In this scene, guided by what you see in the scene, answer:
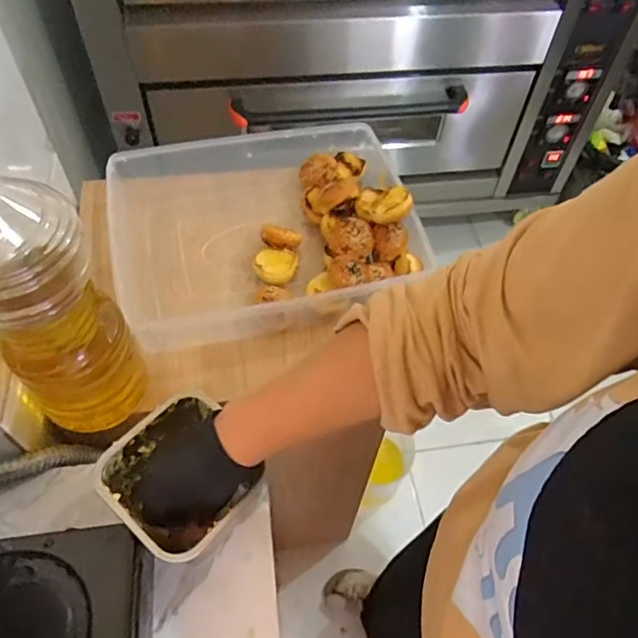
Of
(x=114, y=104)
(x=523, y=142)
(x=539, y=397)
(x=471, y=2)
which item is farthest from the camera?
(x=523, y=142)

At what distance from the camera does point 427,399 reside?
385mm

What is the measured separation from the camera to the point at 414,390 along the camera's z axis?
15.14 inches

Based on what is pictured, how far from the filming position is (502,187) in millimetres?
1492

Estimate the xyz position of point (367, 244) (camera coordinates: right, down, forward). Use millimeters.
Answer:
(58, -90, 663)

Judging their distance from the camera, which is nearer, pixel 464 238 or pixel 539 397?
pixel 539 397

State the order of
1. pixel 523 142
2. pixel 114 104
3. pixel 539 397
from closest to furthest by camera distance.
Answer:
pixel 539 397 < pixel 114 104 < pixel 523 142

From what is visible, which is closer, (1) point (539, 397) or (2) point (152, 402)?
(1) point (539, 397)

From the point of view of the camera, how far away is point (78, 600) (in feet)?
1.337

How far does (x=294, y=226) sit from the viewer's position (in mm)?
750

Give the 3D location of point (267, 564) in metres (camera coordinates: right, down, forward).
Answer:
(-0.048, 0.230, 0.515)

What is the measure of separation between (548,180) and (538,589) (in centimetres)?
144.7

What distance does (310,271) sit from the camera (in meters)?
0.709

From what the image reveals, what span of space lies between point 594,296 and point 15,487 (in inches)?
20.76

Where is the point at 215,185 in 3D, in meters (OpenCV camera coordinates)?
(-0.145, -0.187, 0.781)

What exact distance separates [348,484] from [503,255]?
899 mm

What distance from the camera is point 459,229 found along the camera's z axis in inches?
66.34

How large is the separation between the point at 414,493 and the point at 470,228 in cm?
87.3

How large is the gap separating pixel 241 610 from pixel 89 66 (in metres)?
1.082

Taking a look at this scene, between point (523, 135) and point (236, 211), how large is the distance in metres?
0.914

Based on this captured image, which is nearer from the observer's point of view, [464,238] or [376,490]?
[376,490]

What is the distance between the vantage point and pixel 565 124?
1.329m

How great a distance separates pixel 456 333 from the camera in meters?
0.370
